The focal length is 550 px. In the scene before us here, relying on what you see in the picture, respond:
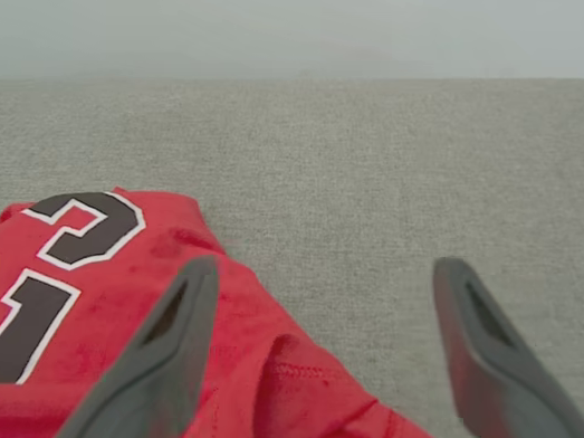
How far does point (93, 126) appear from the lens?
0.366 metres

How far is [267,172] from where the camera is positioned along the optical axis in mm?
315

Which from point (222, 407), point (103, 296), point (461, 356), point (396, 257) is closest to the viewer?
point (461, 356)

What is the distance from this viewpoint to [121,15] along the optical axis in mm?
586

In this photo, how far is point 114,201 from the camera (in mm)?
247

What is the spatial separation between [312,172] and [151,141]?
0.107 meters

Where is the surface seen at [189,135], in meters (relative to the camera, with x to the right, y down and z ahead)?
(-0.065, -0.053, 0.352)

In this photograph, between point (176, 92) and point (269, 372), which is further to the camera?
point (176, 92)

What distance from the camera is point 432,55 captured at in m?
0.591

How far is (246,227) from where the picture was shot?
0.280 meters

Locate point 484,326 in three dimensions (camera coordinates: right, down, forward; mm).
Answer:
(31, 18, 87)

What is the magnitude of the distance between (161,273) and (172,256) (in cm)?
1.1

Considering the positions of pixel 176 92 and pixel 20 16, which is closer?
pixel 176 92

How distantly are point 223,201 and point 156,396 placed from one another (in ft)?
0.721

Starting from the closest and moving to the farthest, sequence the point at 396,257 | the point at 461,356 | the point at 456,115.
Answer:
the point at 461,356
the point at 396,257
the point at 456,115

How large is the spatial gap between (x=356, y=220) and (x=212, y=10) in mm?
383

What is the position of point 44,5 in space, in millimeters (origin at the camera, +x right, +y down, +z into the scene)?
(-257, -222, 584)

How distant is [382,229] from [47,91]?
0.968 ft

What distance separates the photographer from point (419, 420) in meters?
0.199

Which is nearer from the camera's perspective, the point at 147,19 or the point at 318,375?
the point at 318,375

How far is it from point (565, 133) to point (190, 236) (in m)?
0.253

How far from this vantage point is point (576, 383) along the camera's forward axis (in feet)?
0.685

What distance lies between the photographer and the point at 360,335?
228 mm
